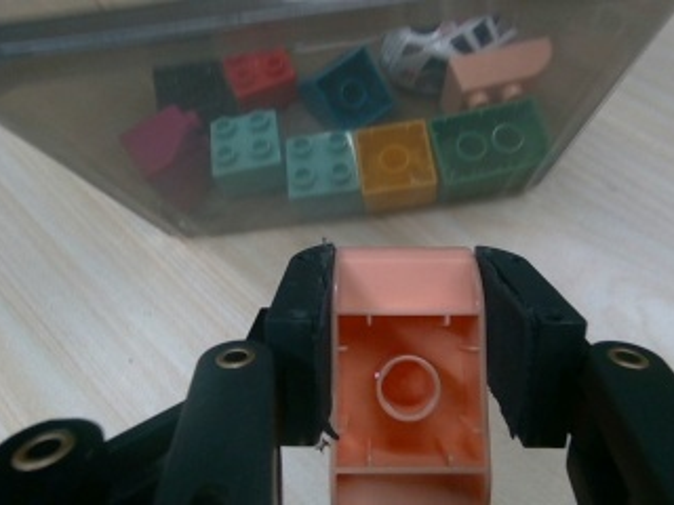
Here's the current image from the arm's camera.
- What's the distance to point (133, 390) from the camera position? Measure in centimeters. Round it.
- Approx. 20 centimeters.
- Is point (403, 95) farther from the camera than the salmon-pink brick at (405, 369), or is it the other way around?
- Point (403, 95).
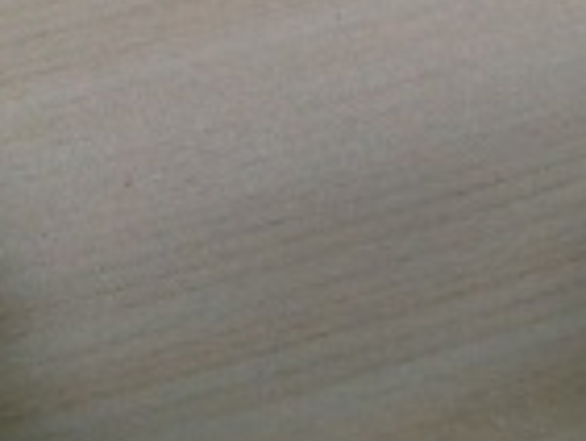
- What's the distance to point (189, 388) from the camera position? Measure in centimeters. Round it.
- Approx. 10 centimeters.
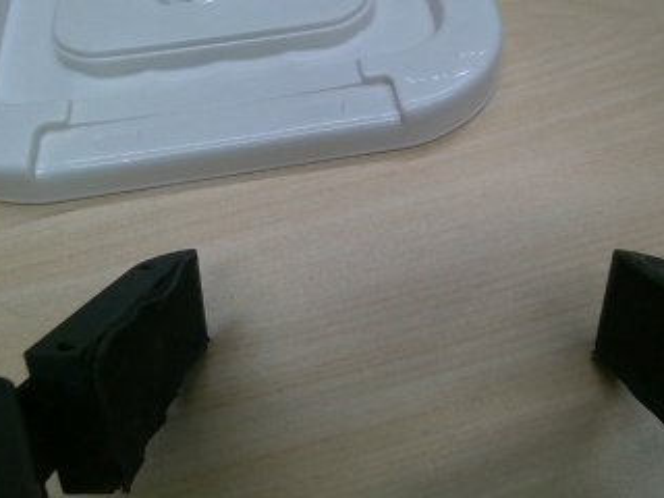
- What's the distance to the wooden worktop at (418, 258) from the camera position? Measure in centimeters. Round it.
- Approx. 11 centimeters.
